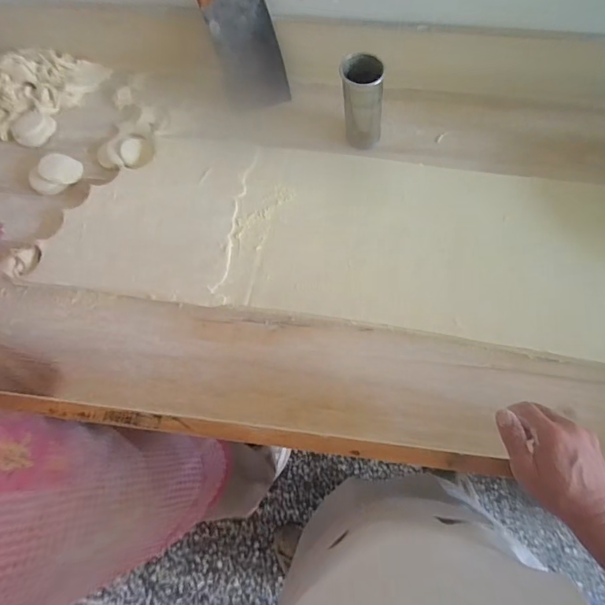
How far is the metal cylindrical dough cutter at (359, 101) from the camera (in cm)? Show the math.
Opposite edges: (361, 52), (361, 149)
True size parallel to the image plane ≈ 16.1 cm
Apparent size = 149 − 52 = 97 px
Focal length ≈ 420 px
Distance = focal length × true size / apparent size = 420 × 16.1 / 97 = 69.7 cm
